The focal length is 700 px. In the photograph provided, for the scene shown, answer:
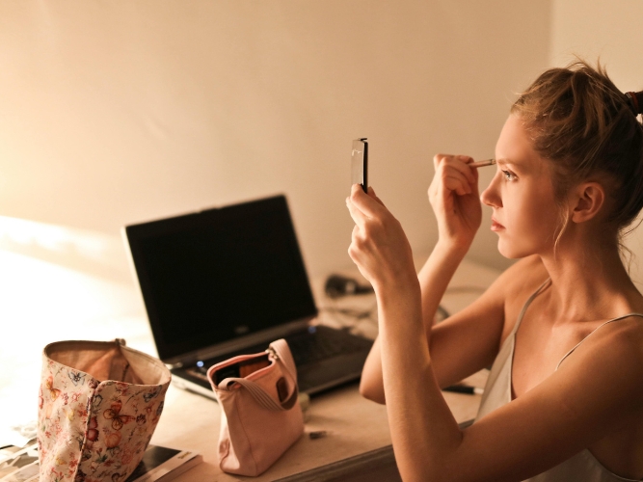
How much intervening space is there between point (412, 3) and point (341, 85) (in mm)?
269

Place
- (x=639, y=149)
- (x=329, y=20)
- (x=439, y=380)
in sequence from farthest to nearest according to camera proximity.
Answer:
(x=329, y=20)
(x=439, y=380)
(x=639, y=149)

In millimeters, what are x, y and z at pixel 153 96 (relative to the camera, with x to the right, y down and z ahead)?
(-351, -302, 1492)

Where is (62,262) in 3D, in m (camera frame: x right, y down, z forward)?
(-0.53, 0.04, 1.48)

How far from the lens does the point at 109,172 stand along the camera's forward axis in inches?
58.5

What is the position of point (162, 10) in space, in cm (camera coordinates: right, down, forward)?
(-32, -47, 146)

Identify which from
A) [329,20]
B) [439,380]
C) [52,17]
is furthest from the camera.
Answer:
[329,20]

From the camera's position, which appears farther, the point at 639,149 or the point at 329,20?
the point at 329,20

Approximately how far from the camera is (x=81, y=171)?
1.46 m

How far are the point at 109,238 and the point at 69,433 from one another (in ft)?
2.36

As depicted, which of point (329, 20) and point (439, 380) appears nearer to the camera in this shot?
point (439, 380)

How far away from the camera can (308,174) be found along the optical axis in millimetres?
1699

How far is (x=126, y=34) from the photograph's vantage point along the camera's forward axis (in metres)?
1.43

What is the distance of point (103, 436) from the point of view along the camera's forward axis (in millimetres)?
860

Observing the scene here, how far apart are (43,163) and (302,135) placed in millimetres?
568

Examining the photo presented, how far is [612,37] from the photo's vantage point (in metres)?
1.51

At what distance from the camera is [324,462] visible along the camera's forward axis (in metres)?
0.98

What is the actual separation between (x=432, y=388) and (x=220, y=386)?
11.1 inches

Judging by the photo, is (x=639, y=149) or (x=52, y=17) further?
(x=52, y=17)

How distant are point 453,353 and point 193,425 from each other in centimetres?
43

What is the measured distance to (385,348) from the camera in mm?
902

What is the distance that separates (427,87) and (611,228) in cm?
89

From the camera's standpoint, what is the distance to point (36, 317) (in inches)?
57.6
